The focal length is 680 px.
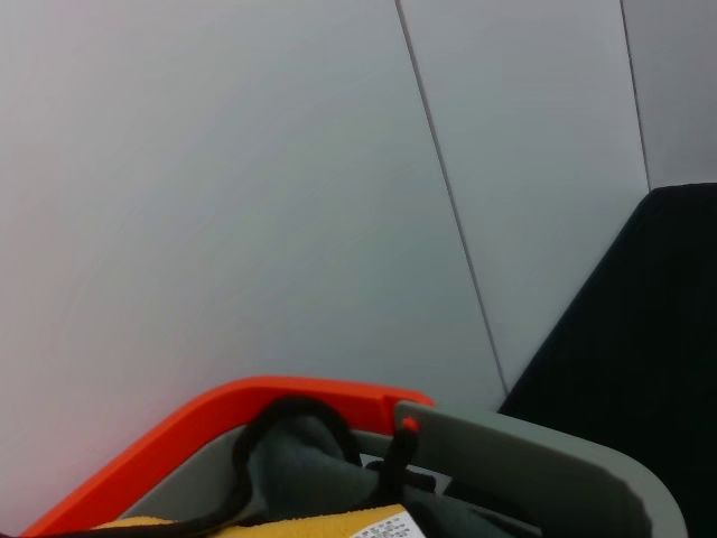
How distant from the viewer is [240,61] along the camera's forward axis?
377mm

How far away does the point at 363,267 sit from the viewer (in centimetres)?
45.5

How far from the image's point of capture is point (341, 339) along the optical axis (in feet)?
1.46

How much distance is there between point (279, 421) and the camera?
1.090 feet

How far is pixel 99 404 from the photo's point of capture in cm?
32.8

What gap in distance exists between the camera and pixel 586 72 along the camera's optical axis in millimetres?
696

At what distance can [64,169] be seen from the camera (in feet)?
1.02

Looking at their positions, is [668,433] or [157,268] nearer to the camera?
[157,268]

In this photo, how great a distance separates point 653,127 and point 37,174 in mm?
692

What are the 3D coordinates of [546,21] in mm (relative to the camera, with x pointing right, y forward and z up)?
(180, 635, 231)

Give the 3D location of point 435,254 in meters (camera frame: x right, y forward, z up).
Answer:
(0.063, 0.513, 0.013)

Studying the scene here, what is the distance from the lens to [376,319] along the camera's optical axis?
1.535ft

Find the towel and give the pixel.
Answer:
(308, 472)

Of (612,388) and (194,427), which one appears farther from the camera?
(612,388)

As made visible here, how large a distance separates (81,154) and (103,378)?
0.11m

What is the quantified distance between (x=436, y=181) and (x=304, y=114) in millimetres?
139

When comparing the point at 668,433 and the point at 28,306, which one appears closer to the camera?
the point at 28,306

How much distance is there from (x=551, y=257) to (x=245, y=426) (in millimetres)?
400
